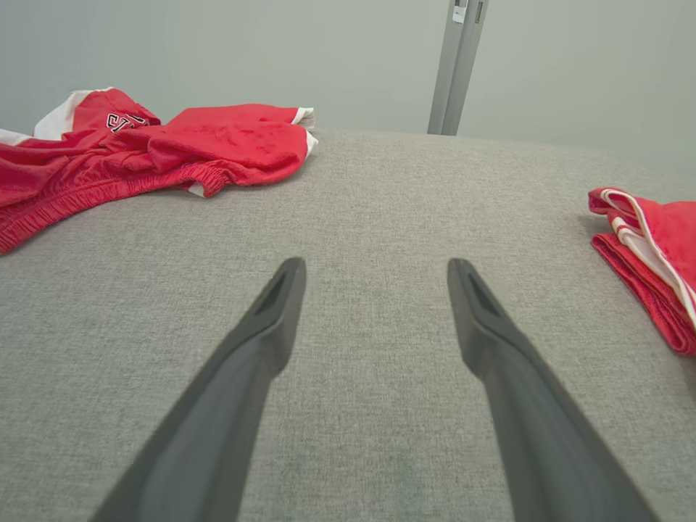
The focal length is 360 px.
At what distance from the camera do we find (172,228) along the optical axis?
26.3 cm

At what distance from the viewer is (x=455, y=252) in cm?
25.1

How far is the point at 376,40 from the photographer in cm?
64.9

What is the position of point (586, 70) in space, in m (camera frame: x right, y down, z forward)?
(0.493, -0.393, 0.679)

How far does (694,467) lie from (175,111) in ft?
2.915

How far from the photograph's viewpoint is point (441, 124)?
0.759 meters

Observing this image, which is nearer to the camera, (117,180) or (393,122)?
(117,180)

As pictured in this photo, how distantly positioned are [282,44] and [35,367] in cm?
66.3

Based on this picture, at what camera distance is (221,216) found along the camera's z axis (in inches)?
10.80

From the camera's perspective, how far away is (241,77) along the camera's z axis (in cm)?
69.5

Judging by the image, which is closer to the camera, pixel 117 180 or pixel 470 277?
pixel 470 277

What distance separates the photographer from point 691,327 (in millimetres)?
197

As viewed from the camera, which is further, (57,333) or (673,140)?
(673,140)

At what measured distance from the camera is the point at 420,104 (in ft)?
2.378

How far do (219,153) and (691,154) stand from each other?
1.085 meters

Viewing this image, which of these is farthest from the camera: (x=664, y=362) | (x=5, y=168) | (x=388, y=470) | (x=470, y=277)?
(x=5, y=168)

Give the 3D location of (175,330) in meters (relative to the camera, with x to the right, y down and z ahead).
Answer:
(-0.095, 0.038, 0.201)

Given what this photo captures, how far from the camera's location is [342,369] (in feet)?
0.616

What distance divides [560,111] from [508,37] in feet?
0.676

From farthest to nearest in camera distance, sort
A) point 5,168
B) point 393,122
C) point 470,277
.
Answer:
point 393,122 > point 5,168 > point 470,277

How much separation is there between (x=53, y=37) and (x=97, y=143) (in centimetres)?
58.1

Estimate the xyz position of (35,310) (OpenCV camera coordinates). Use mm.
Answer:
(-181, 29, 208)

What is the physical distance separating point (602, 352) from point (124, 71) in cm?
87.4
